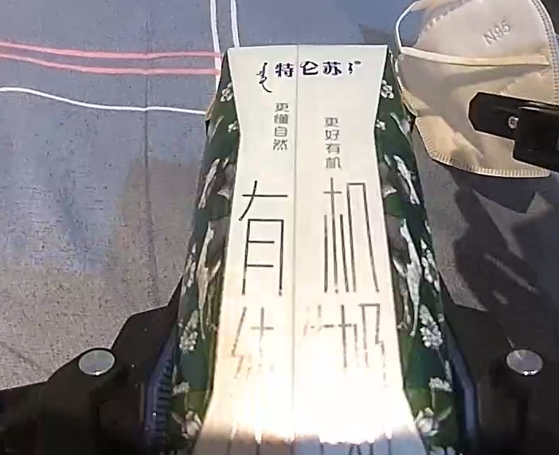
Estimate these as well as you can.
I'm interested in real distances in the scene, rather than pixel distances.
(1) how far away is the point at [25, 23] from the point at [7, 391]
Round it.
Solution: My estimate is 25 centimeters.
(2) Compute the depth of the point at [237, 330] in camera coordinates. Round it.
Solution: Roughly 9 centimeters.
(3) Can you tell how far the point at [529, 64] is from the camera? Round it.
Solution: The point at [529, 64] sits about 21 centimeters away.
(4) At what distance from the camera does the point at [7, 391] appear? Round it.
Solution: Depth: 8 centimeters.
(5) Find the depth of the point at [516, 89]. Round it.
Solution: About 21 centimeters.
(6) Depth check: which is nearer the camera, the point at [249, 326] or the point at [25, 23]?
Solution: the point at [249, 326]
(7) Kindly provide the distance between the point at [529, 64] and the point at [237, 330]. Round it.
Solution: Estimated: 20 centimeters.
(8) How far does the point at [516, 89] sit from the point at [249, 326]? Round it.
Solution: approx 19 centimeters
